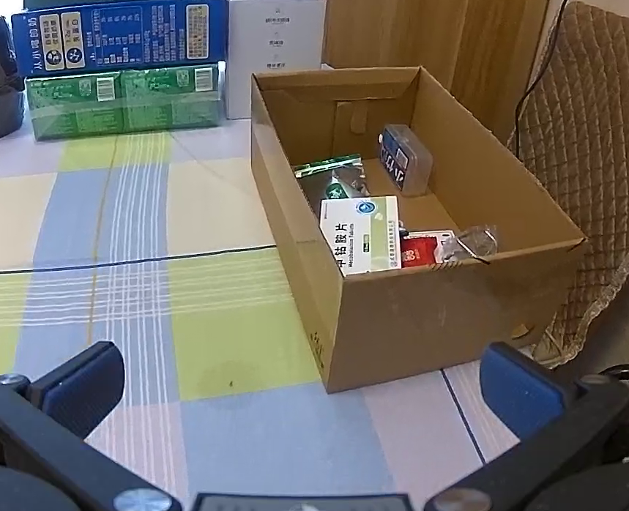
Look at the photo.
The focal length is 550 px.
> What's the range from the camera to the white box at (x=275, y=41) (inches)? Number only. If something is missing from the image, reply 'unknown'.
27.3
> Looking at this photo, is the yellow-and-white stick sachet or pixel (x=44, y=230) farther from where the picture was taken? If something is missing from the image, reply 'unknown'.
unknown
> Does the photo show a red sachet? Yes or no?
yes
> Check whether the camera can see a white-and-green medicine carton. Yes or no?
yes
> what depth is pixel (x=414, y=114) at
(Unit: inches) Number only.
26.4
> camera to the green foil packet distance pls
(Unit: inches) Number only. If something is missing from the image, reply 'unknown'.
22.4
